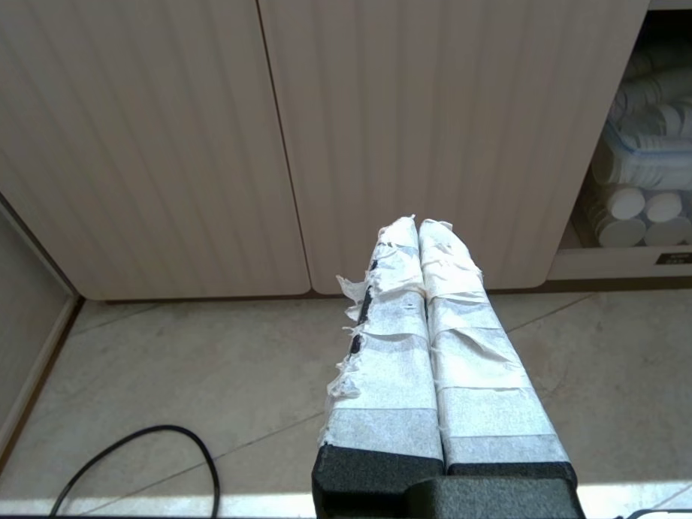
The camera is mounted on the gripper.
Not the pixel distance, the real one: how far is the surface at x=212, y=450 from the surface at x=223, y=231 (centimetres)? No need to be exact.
Estimated: 34 centimetres.
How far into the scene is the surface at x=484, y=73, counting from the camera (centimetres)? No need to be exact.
That's 58 centimetres.
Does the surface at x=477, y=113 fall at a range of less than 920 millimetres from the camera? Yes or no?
Yes.
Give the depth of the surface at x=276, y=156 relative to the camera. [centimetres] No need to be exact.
That's 68 centimetres.
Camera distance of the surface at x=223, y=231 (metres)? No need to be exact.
Around 0.79 metres.
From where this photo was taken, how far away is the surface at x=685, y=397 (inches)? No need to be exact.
30 inches, roughly.
